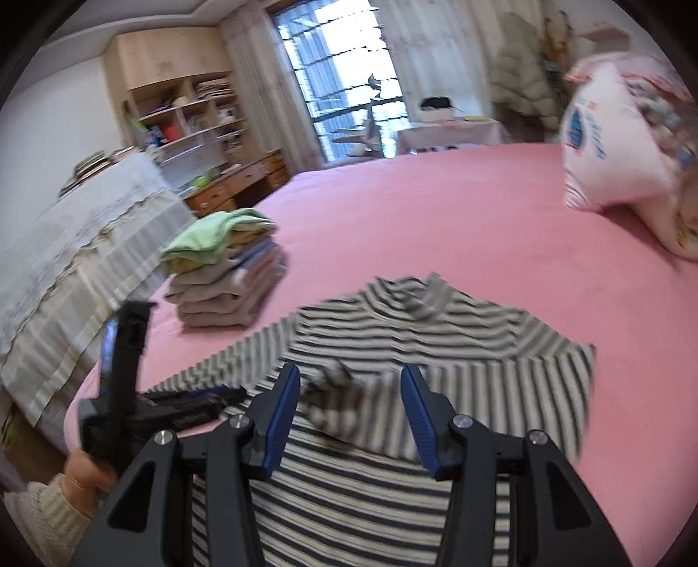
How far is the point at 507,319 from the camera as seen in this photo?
0.323m

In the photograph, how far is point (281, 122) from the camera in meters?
2.022

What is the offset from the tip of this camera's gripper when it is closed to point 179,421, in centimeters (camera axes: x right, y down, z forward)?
(-12.8, 5.3, 2.4)

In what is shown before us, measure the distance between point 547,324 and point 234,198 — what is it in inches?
81.76

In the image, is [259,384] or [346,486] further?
[259,384]

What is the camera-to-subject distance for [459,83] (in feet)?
4.853

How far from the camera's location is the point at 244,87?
183.6cm

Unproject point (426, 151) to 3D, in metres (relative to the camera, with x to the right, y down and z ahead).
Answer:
(0.483, -0.938, 1.456)

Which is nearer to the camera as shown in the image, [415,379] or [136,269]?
[415,379]

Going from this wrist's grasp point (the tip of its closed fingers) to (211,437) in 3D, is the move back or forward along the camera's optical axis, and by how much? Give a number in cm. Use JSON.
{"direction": "back", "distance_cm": 6.2}

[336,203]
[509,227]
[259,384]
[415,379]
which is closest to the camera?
[415,379]

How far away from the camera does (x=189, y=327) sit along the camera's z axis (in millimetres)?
548

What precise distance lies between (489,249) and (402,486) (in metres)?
0.431

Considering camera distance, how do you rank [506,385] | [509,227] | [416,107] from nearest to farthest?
1. [506,385]
2. [509,227]
3. [416,107]

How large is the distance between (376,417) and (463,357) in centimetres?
13.0

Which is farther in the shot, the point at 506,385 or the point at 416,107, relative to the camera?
the point at 416,107

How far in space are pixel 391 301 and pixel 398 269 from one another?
91 mm

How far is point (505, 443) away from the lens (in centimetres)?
6.6

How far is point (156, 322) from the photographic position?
61.1 centimetres

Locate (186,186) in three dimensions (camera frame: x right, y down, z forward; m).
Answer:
(-1.419, -0.988, 1.849)

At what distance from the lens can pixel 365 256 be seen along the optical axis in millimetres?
556

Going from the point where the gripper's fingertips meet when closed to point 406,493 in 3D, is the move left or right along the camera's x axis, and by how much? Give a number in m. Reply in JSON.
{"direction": "right", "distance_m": 0.053}

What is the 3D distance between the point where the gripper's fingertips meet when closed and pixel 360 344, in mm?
246

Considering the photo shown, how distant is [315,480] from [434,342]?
0.227 meters

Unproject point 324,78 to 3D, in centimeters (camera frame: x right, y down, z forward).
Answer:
(-23.9, -207.1, 186.2)

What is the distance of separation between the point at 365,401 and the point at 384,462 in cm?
7.6

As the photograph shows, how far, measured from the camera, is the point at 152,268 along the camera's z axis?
3.632 feet
